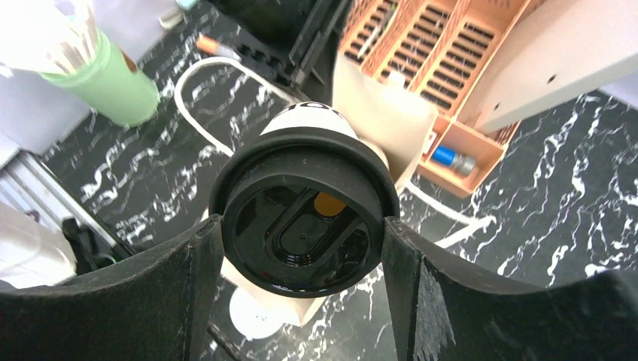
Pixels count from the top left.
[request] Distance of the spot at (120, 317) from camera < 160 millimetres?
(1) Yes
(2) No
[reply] 1
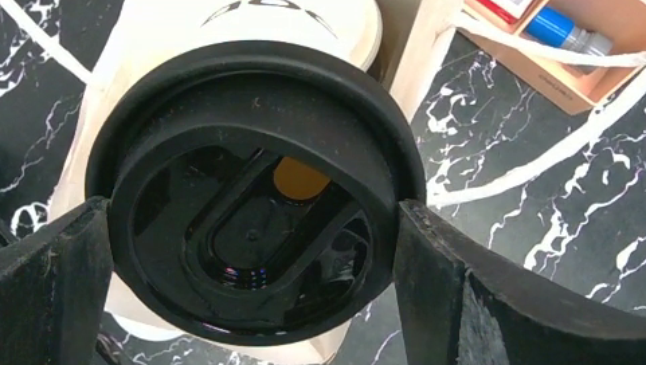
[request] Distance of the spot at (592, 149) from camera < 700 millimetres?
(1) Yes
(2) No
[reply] 1
